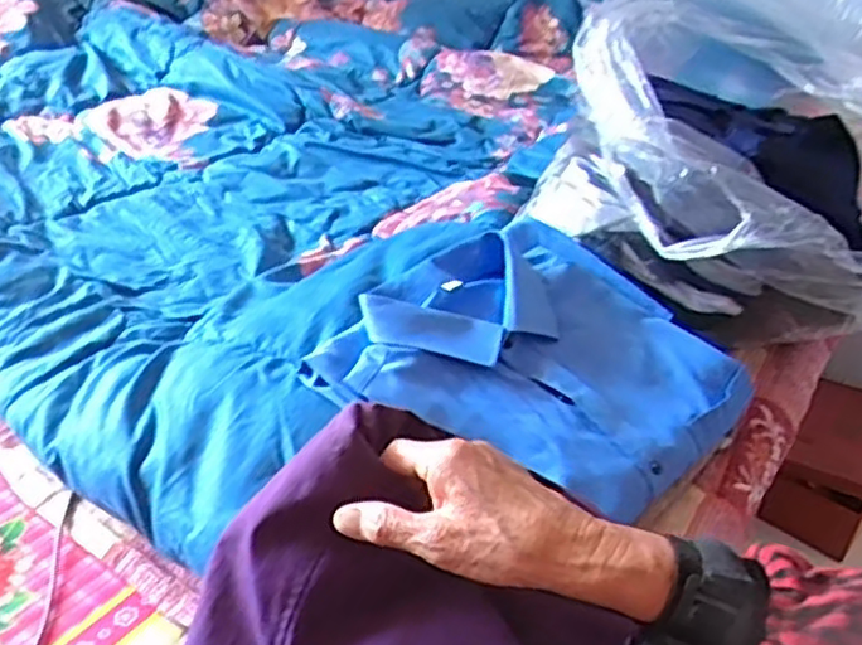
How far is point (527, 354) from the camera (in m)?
0.652
